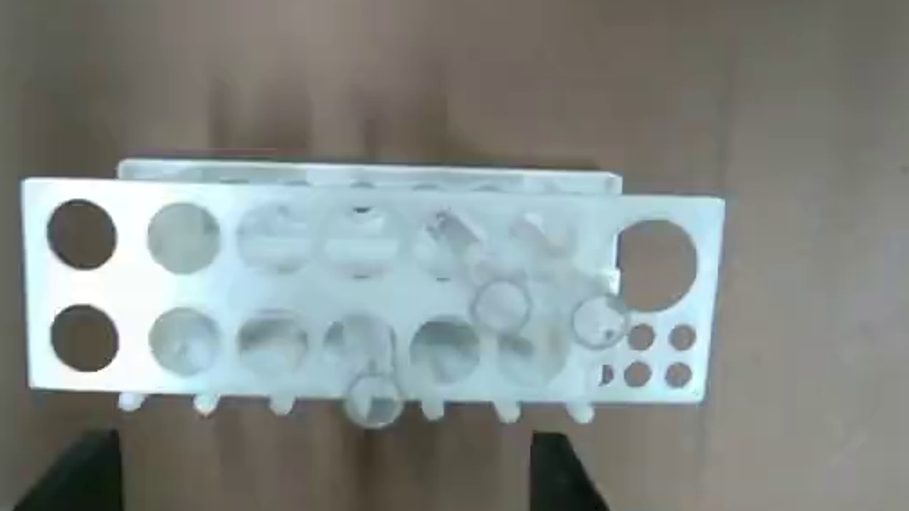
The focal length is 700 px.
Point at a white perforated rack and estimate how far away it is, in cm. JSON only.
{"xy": [377, 288], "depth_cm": 22.3}
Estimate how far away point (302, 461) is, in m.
0.336
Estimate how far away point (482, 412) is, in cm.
33.4
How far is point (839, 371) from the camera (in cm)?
33.3
